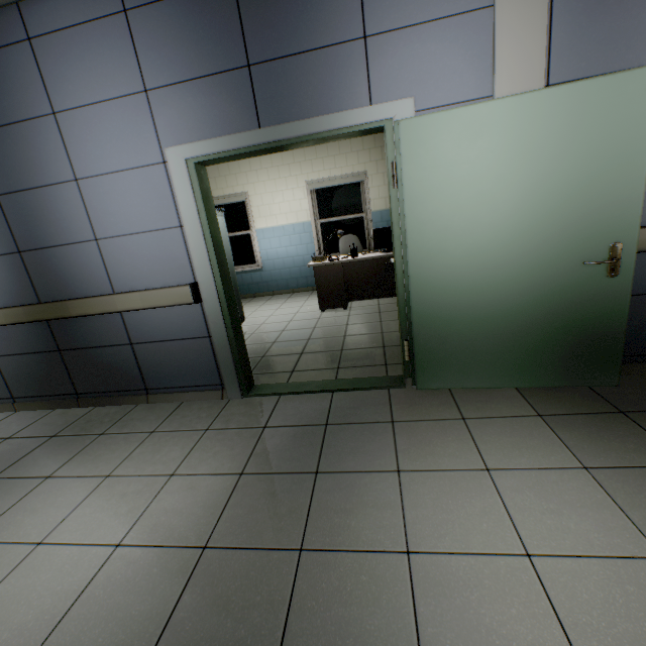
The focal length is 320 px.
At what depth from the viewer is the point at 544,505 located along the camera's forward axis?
5.22ft

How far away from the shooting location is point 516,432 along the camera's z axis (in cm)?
211

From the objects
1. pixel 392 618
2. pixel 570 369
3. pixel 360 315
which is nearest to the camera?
pixel 392 618

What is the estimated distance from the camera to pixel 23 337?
10.7ft

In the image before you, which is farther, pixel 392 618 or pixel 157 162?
pixel 157 162

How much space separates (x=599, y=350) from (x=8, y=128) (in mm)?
4900

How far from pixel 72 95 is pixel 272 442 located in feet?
10.0

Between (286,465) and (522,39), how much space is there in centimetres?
308

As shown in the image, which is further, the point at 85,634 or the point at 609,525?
the point at 609,525

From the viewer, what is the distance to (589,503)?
157 centimetres

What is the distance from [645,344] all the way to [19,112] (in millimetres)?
5239

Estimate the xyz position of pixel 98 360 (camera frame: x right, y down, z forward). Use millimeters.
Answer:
(-2234, 377, 3213)

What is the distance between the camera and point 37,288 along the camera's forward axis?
3053 mm

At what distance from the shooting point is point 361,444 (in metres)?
2.21

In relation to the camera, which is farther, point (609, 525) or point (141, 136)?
point (141, 136)

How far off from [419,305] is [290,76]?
1.88 metres

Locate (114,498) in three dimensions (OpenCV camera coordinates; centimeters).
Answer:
(-133, 112, 206)

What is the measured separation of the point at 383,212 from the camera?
711 centimetres

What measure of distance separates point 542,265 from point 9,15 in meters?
4.26

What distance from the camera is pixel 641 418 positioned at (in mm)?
2070

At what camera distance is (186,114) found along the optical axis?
7.95ft

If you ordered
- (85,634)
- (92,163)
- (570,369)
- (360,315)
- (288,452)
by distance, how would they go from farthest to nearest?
(360,315), (92,163), (570,369), (288,452), (85,634)

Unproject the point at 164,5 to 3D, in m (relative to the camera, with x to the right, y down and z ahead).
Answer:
(-1.10, -2.19, 2.23)
